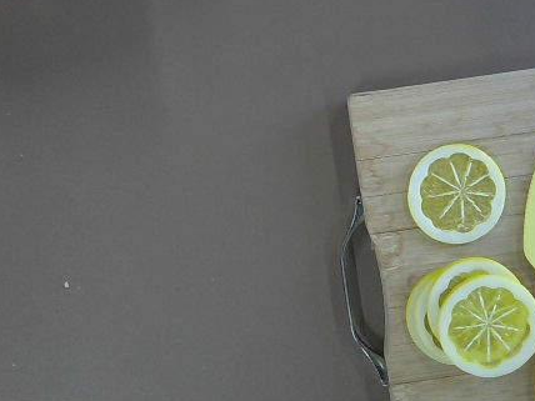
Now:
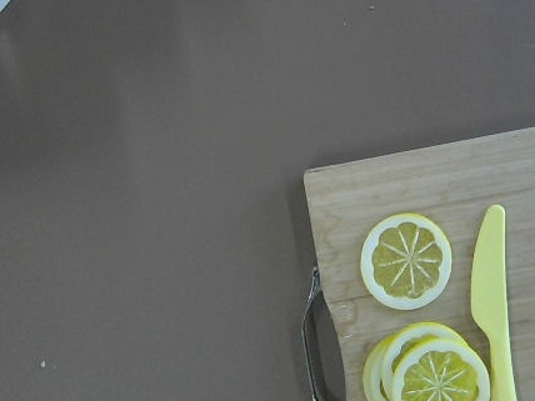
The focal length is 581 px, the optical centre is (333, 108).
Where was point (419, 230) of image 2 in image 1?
[472, 162]
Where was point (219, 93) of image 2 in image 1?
[257, 6]
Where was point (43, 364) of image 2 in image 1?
[66, 284]
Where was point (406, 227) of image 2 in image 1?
[459, 159]
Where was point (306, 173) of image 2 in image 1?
[352, 96]
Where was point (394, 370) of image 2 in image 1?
[441, 305]
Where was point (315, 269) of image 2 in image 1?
[358, 197]
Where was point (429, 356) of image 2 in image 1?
[479, 292]
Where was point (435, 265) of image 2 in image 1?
[487, 199]
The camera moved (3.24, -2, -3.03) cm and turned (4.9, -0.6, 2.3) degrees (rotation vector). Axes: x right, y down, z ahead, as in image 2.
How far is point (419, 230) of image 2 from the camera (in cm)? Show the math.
Match in image 1: (472, 162)
Lens distortion: small
Without the rotation = (472, 162) rotated by (-4.9, 0.6, -2.3) degrees = (483, 207)
Disparity in x = 483 − 419 = 64 px
Pixels from centre = 483 − 333 = 150 px
Depth = (focal length × move right − pixels from centre × move ahead) / disparity = (581 × 3.24 − 150 × (-3.03)) / 64 = (1882.44 − (-454.5)) / 64 = 2336.94 / 64 = 36.5 cm
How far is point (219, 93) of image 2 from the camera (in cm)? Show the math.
Match in image 1: (257, 6)
Lens distortion: small
Without the rotation = (257, 6) rotated by (-4.9, 0.6, -2.3) degrees = (261, 60)
Disparity in x = 261 − 219 = 42 px
Pixels from centre = 261 − 333 = -72 px
Depth = (focal length × move right − pixels from centre × move ahead) / disparity = (581 × 3.24 − (-72) × (-3.03)) / 42 = (1882.44 − 218.16) / 42 = 1664.28 / 42 = 39.6 cm
